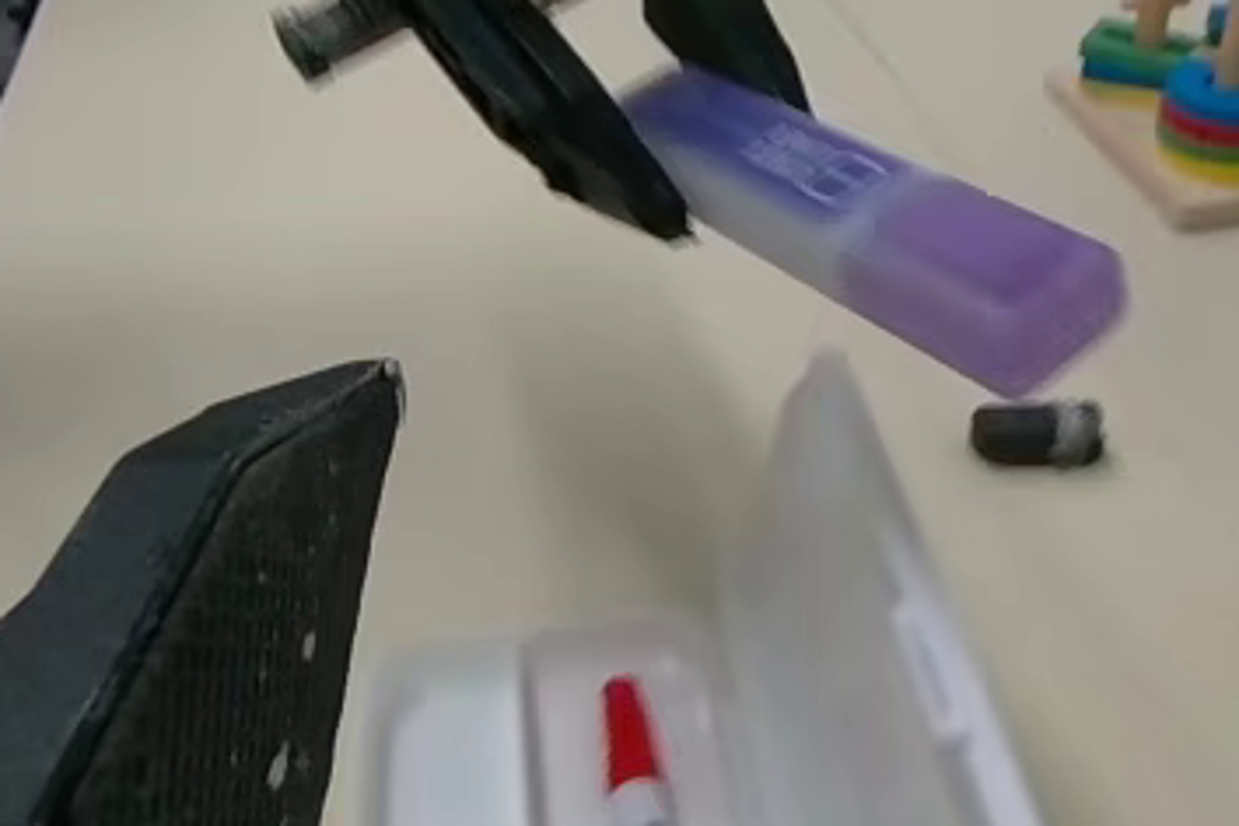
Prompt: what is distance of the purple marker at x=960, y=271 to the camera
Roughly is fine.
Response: 22 cm.

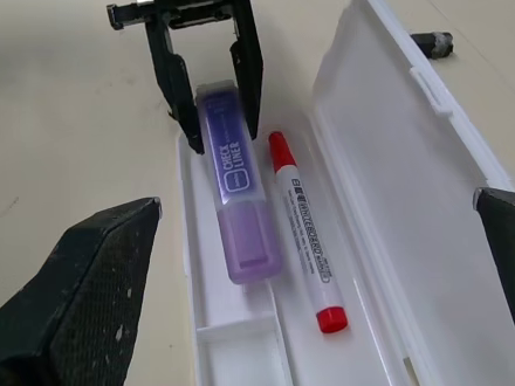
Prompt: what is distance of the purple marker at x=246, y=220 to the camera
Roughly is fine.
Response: 22 cm.

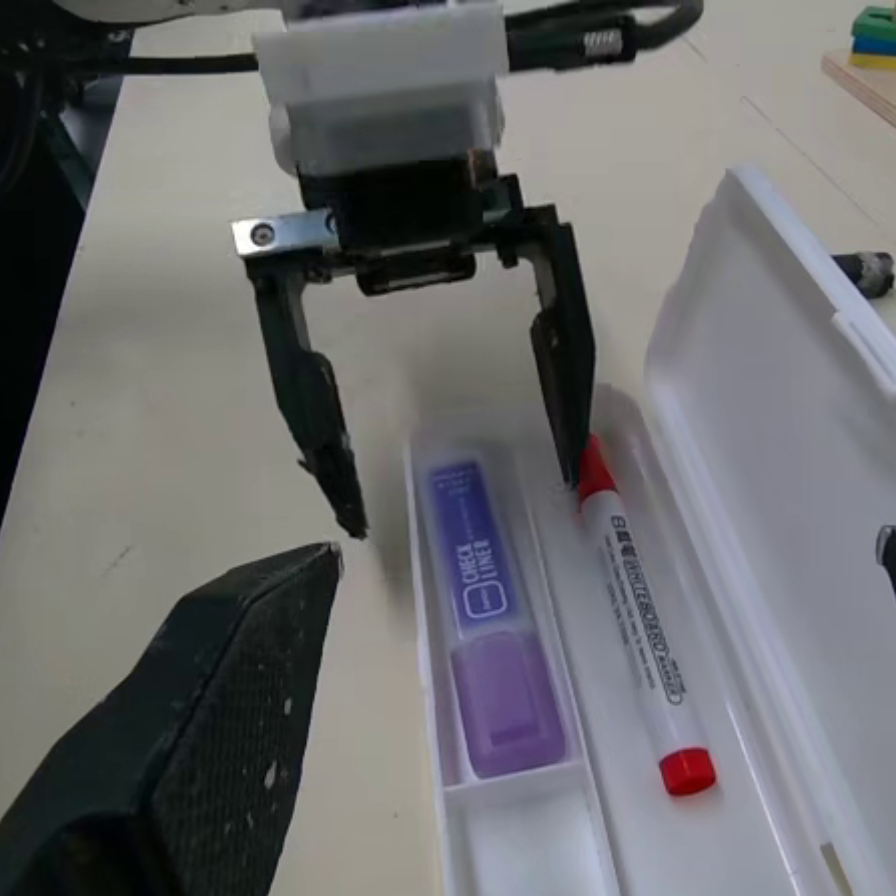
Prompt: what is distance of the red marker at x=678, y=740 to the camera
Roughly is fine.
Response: 21 cm.

